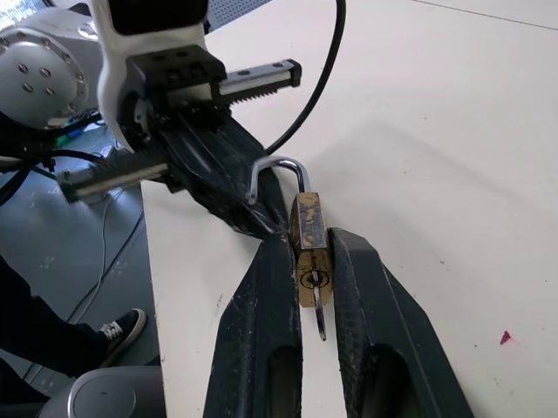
Looking at this photo, is the spot at (187, 392) or the spot at (96, 20) farther from where the picture was taken? Use a full sentence.
Answer:
In this photo, of the spot at (187, 392) and the spot at (96, 20), the more distant one is the spot at (187, 392).
The spot at (370, 283) or the spot at (73, 401): which one is farther away from the camera? Use a full sentence.
Answer:
Measured from the camera, the farther of the spot at (370, 283) and the spot at (73, 401) is the spot at (73, 401).
How long would a straight line from the spot at (370, 283) to the spot at (96, 20) be, in cm? Use a full sentence.
Answer:
The spot at (370, 283) and the spot at (96, 20) sit about 13.9 cm from each other.
What's the distance to the spot at (207, 305) from the camera position, in cm? Use a full sentence.
Answer:
The spot at (207, 305) lies at roughly 21.7 cm from the camera.
What's the range from the camera to the spot at (470, 161), in cm? Use a full sentence.
Answer:
The spot at (470, 161) appears at a camera distance of 22.7 cm.
Checking: how far is the spot at (226, 252) from my camera right now, in cm? Tell me briefly.
Answer:
The depth of the spot at (226, 252) is 23.9 cm.
